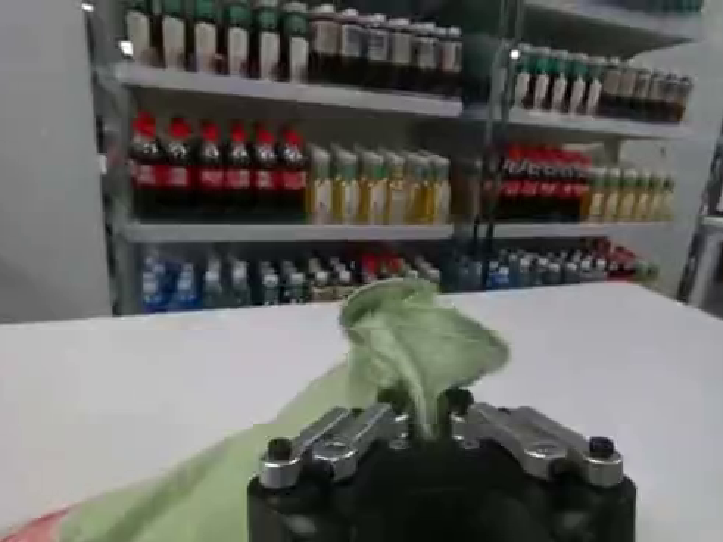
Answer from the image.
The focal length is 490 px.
- the surface at (136,206) depth estimate: 1.25 m.
- less depth (the surface at (496,159) vs the surface at (551,386)): The surface at (551,386).
- distance from camera to the surface at (611,254): 1.81 m.
- the surface at (647,449)-to-surface at (608,114) depth gap: 1.26 m.
- the surface at (136,206) distance from the surface at (611,254): 1.63 m.
- distance camera to the surface at (114,196): 1.10 m.
